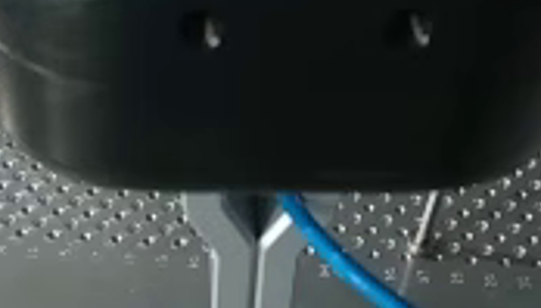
measured distance the point at (116, 228) to the point at (324, 300) (centimetres): 13.8
the point at (390, 266) distance from the point at (517, 210) (centimetres): 10.2
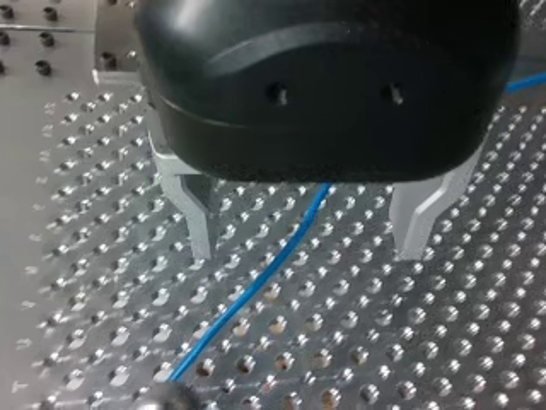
measured distance the point at (31, 41) to the point at (444, 286) (centimetres): 32.1
the point at (5, 113) distance from the point at (91, 296) (centimetres): 14.1
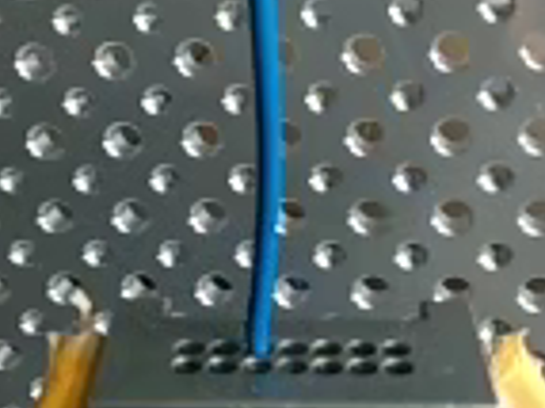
measured distance the point at (379, 139) to the point at (424, 70) (centimetres): 2.1
the point at (299, 402) distance from the point at (169, 101) (centimetres): 17.1
